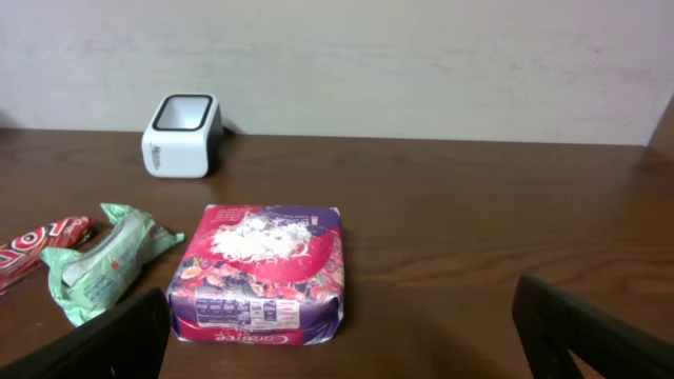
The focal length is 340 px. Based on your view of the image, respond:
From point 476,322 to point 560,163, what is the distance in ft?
1.28

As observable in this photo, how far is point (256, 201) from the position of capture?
0.43m

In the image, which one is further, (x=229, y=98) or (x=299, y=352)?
(x=229, y=98)

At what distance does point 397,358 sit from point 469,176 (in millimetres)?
324

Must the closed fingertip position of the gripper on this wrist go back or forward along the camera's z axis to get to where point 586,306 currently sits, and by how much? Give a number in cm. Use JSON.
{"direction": "back", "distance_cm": 2.3}

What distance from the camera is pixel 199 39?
536 mm

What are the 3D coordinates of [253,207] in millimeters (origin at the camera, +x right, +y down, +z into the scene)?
(-76, 19, 323)

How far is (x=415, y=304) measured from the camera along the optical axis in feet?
0.99

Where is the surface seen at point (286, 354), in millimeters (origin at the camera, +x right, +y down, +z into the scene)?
(-36, 127, 260)

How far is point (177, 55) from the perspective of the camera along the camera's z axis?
0.55 metres

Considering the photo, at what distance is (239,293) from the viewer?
0.791 ft

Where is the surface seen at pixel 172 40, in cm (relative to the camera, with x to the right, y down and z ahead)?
(-25.6, -23.4, 53.8)

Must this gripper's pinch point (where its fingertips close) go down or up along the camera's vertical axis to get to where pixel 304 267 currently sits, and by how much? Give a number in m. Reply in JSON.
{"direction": "down", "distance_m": 0.026}

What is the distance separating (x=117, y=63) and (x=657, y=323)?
760 mm

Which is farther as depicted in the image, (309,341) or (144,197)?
(144,197)

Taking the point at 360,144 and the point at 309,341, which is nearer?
the point at 309,341

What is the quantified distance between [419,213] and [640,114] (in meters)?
0.48

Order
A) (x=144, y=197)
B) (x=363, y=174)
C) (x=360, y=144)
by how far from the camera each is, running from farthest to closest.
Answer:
1. (x=360, y=144)
2. (x=363, y=174)
3. (x=144, y=197)

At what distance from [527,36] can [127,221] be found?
595mm

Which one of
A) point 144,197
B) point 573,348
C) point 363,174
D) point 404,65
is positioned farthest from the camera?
point 404,65

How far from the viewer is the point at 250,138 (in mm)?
604

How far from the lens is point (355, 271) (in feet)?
1.10

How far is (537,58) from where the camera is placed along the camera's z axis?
1.772 ft

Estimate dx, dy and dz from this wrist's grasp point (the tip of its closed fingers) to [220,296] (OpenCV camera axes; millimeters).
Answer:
(-79, 41, 145)

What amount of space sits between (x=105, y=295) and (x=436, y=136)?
1.747 ft

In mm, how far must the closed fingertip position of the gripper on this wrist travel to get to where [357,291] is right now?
228

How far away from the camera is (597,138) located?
0.61 metres
